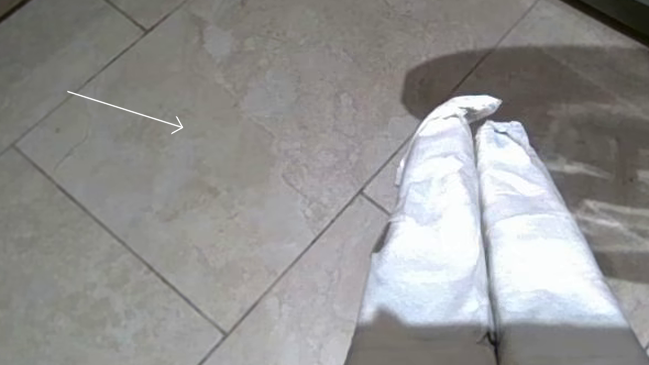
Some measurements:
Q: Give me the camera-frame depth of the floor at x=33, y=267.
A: 81.2 centimeters.
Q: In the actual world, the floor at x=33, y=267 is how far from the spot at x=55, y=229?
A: 4.6 centimeters.
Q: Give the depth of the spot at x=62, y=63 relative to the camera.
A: 92.2 centimeters.
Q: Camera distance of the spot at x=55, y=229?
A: 82.9 centimeters.
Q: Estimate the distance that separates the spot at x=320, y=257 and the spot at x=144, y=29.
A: 38.0 centimeters.
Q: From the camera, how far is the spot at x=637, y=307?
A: 73.2 centimeters.
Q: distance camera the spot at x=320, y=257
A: 79.2 centimeters.
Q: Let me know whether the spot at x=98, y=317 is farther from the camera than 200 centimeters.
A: No.
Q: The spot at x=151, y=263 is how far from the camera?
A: 80.5 centimeters.
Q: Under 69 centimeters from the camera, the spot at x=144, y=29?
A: No.
